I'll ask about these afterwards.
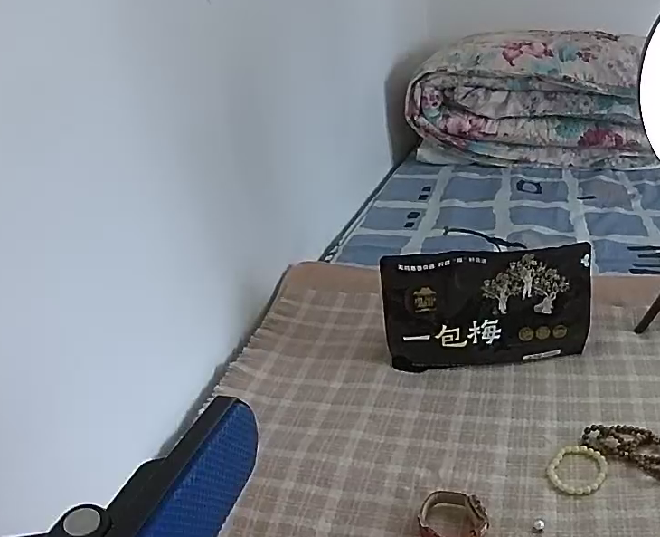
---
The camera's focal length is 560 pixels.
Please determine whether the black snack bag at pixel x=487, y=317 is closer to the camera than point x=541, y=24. yes
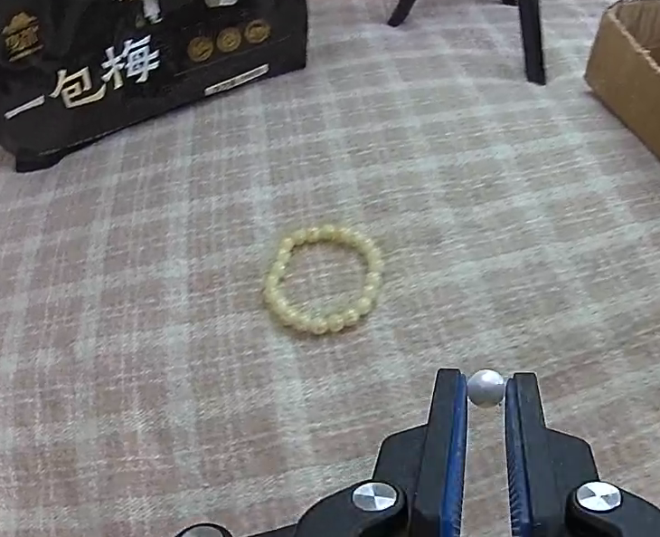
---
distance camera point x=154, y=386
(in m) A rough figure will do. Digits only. 0.24
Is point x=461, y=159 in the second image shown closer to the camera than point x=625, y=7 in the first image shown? yes
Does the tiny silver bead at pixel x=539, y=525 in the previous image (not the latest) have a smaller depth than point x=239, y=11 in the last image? no
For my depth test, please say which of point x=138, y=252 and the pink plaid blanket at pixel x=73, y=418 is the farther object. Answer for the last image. point x=138, y=252
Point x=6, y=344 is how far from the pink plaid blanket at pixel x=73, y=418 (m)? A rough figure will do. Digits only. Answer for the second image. 0.07
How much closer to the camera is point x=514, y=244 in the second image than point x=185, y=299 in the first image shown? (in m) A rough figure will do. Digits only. 0.36
